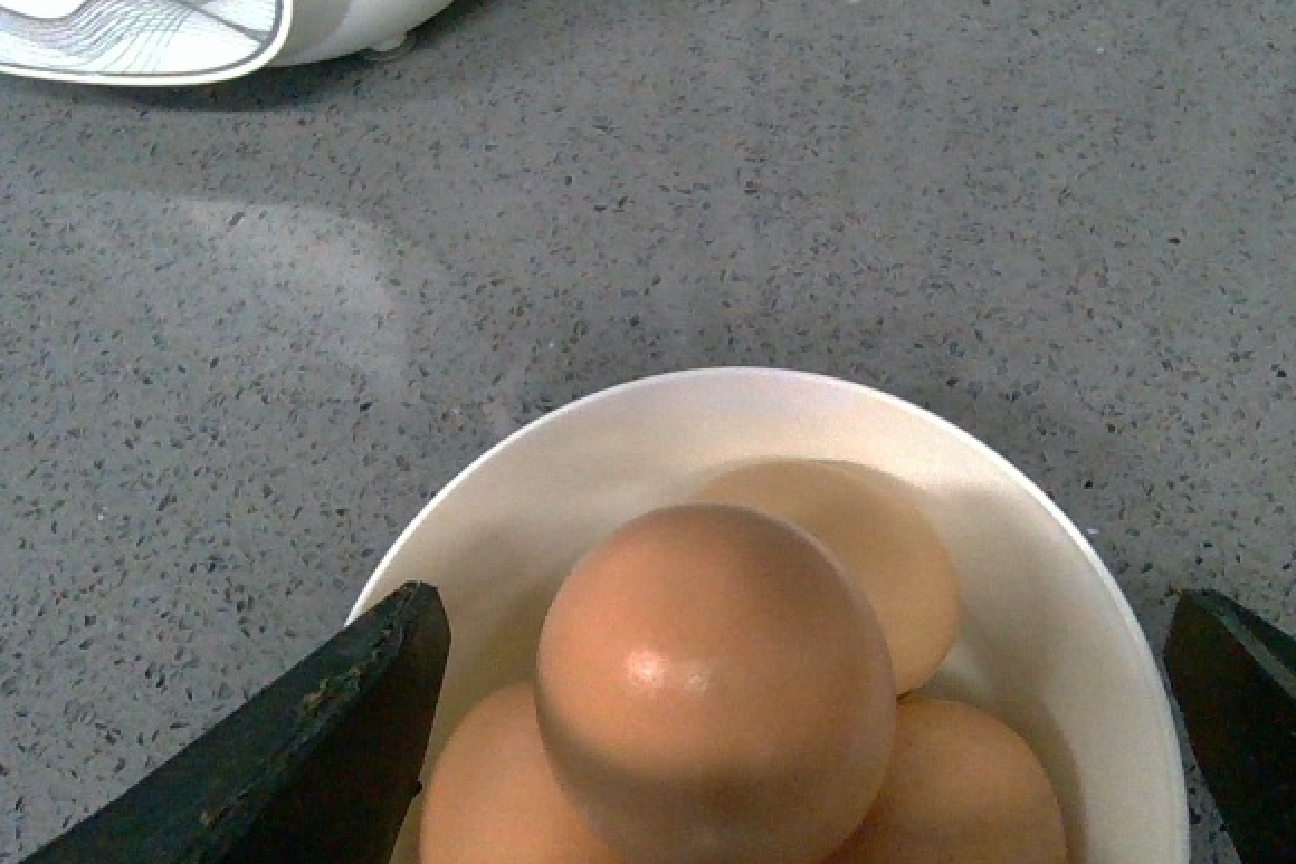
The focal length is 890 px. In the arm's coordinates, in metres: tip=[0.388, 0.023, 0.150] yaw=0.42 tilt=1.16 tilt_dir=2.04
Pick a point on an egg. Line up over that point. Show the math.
Egg: at (718, 675)
Where the gripper would land: (786, 611)
Error right in the image: about -0.007 m
Error up in the image: about -0.010 m
Image right, in the arm's axes = (cos(yaw), sin(yaw)) = (cos(0.42), sin(0.42)) = (0.913, 0.408)
Image up, in the arm's axes = (-sin(yaw), cos(yaw)) = (-0.408, 0.913)
Move = error right * image right + error up * image up = -0.007 * (0.913, 0.408) + (-0.010) * (-0.408, 0.913) = (-0.002, -0.012) m
Goal = tip + move = (0.388, 0.023) + (-0.002, -0.012) = (0.386, 0.011) m
Length of the move = sqrt((-0.002)^2 + (-0.012)^2) = 0.012 m
Lined up before moving (within 0.02 m)? 0.012 < 0.02, so yes
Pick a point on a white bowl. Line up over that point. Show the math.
White bowl: at (1051, 653)
Where the gripper would land: (786, 611)
Error right in the image: about 0.041 m
Error up in the image: about 0.010 m, after correcting for the viewing angle (in raw pixels, the point is below the landing spot)
Image right, in the arm's axes = (cos(yaw), sin(yaw)) = (cos(0.42), sin(0.42)) = (0.913, 0.408)
Image up, in the arm's axes = (-sin(yaw), cos(yaw)) = (-0.408, 0.913)
Move = error right * image right + error up * image up = 0.041 * (0.913, 0.408) + 0.010 * (-0.408, 0.913) = (0.033, 0.026) m
Goal = tip + move = (0.388, 0.023) + (0.033, 0.026) = (0.421, 0.049) m
Length of the move = sqrt(0.033^2 + 0.026^2) = 0.042 m
Lined up before moving (within 0.02 m)? 0.042 >= 0.02, so no
